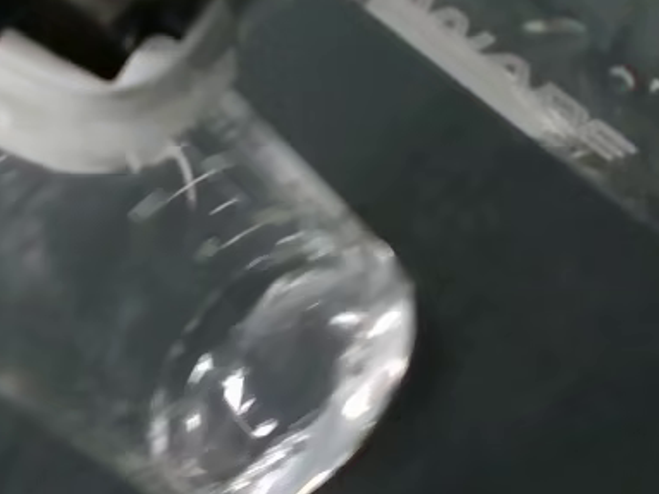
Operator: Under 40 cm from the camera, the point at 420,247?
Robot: Yes.
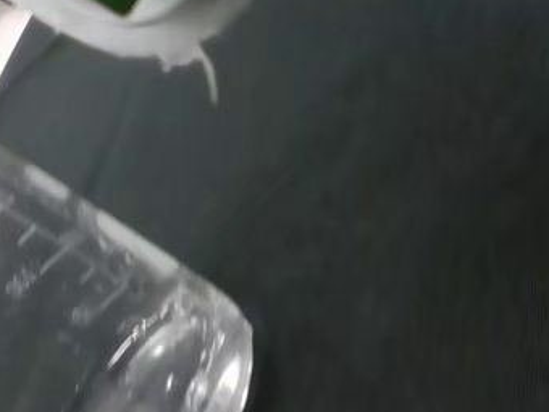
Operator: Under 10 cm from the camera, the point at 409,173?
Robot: No.
